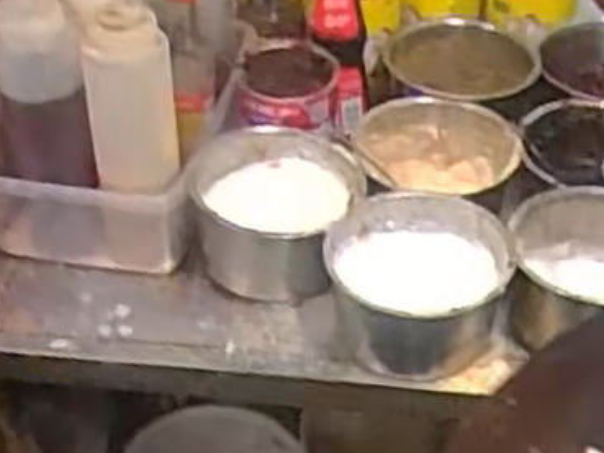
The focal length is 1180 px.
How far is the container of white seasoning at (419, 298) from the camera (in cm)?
101.5
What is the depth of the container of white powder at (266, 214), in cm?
107.0
